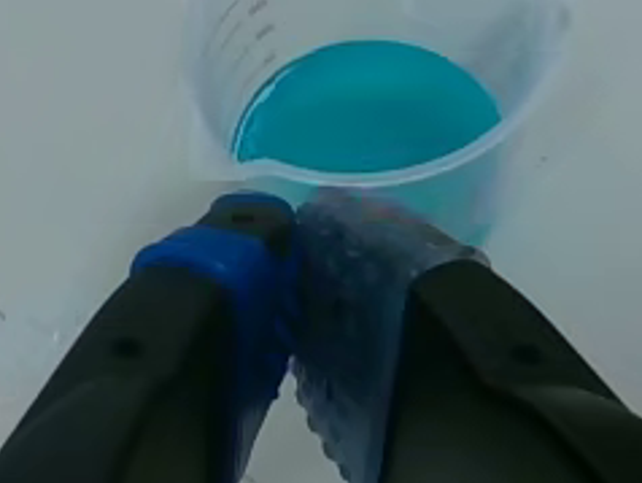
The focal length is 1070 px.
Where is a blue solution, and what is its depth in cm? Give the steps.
Position in the image: (360, 106)
Edges: (249, 106), (497, 106)
Size in the image = 497 − 249 = 248 px
Actual size ≈ 7.3 cm
Depth = focal length × actual size ÷ size in the image = 1070 × 7.3 ÷ 248 = 31.5 cm
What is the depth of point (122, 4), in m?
0.381
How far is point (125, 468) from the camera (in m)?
0.078
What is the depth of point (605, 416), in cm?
8.1
